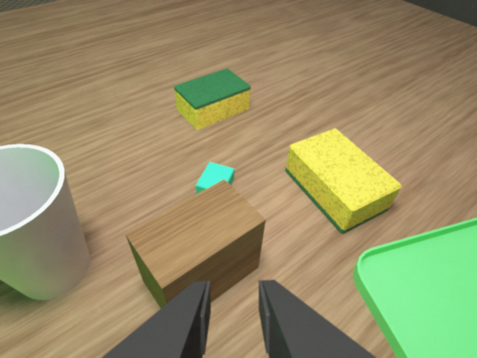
What direction, left or right, puts the gripper in line with the block at x=199, y=244?
From what I can see, left.
Which is more near to the fingers, the cup at x=45, y=237 or the sponge at x=340, y=180?
Pretty sure it's the cup.
I need to point straight at the block at x=215, y=176. How much left/right, how much up/down?
Shift 1.9 cm to the left and 4.7 cm up.
